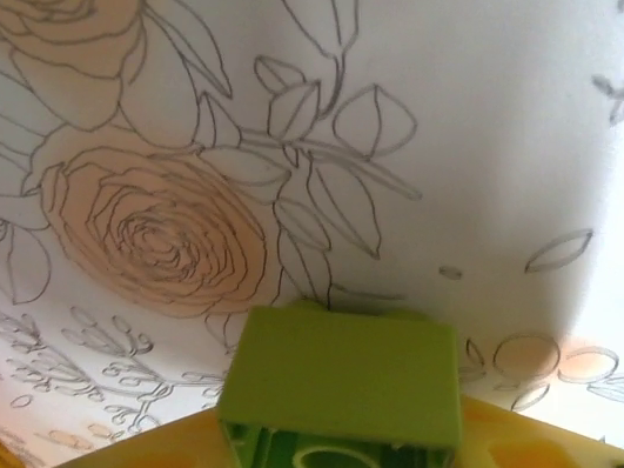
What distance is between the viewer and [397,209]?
62 millimetres

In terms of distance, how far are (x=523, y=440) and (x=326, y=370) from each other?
3.4 cm

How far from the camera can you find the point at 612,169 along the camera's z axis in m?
0.052

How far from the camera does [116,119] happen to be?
0.205 ft

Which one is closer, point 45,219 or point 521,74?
point 521,74

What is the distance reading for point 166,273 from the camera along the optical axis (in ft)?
0.266

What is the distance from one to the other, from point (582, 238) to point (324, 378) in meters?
0.039

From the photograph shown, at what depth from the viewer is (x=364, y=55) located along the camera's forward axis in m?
0.050

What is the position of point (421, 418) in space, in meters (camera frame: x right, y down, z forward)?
(0.014, 0.024, 0.059)

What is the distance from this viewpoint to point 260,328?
6.9 centimetres

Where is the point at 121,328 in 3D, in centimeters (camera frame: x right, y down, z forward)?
(-3.9, 2.0, 9.6)

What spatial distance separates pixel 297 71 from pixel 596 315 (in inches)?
2.20

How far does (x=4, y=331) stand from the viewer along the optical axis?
0.108 metres

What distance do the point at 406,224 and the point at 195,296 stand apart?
42 mm

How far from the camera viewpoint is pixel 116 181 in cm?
7.0

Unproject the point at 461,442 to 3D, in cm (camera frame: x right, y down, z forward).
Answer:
(1.9, 2.7, 5.8)

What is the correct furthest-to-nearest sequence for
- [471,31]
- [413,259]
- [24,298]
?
[24,298]
[413,259]
[471,31]

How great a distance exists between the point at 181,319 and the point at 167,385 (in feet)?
0.092

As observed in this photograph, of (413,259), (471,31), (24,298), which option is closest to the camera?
(471,31)

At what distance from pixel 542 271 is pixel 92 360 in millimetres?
98

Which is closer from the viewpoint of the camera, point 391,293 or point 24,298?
point 391,293

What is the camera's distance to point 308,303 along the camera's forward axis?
0.078 meters
